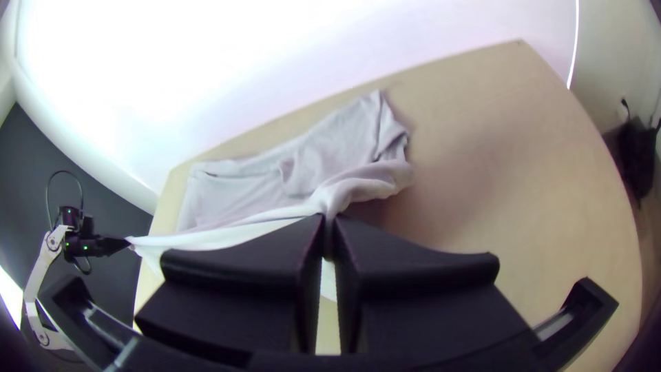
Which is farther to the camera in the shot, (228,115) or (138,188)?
(138,188)

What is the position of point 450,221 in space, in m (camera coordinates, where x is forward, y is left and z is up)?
(0.248, -0.144, -0.076)

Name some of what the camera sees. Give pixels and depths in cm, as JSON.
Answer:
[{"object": "shirt", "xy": [323, 158], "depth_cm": 39.8}]

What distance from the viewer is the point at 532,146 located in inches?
9.05

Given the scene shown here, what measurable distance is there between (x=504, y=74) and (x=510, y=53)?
0.074m

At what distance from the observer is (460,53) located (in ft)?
1.285

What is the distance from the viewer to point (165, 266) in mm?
36

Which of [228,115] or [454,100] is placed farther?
[228,115]

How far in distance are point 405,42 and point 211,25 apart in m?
0.399

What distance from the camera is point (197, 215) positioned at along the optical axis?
52.4 centimetres

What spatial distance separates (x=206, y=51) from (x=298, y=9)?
0.750 feet

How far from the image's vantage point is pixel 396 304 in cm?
3.7

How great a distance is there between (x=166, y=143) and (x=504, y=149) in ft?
3.042

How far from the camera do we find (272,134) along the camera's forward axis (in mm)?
543

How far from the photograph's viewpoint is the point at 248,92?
536 millimetres

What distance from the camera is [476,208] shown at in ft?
0.783

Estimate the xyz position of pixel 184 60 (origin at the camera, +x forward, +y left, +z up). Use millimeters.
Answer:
(452, 343, 231)

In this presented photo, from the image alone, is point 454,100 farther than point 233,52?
No
